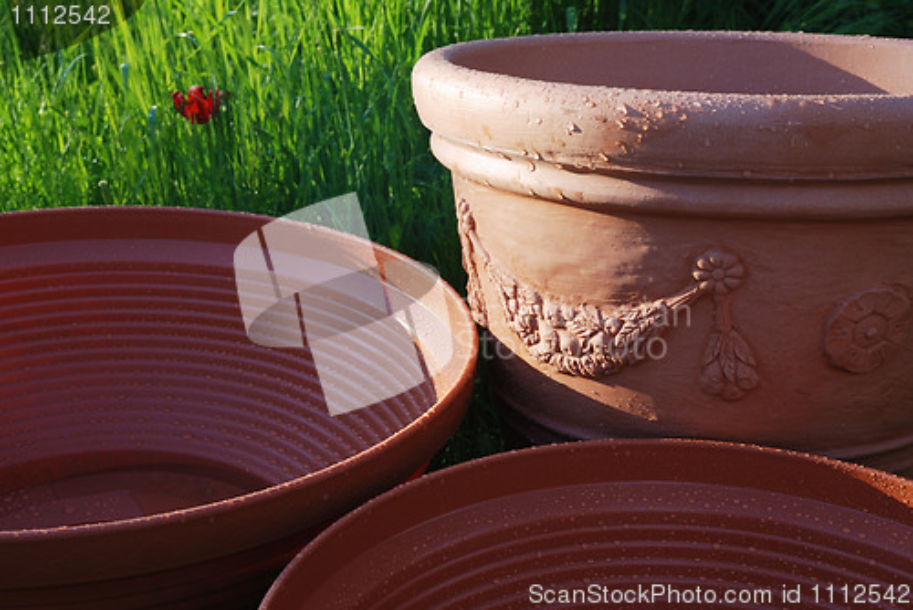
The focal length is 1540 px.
**From the camera, how far is the rosette ornament at (725, 335) in m?**
1.32

**Can you tell how far the decorative floral relief at (618, 324) is from the camera in m?**
1.35

**Give me the depth of the point at (829, 483). I need it in m.**
1.28

**Estimate depth: the point at (141, 240). I need it in m.**
1.67

**How much distance separates the camera from the point at (271, 400) in m?**
1.63

**distance from the decorative floral relief at (618, 324) to the rosette ornament at (725, 335) in m?**
0.09

**Checking: how far is the point at (141, 240) from the point at (271, 400) in m?**
0.23

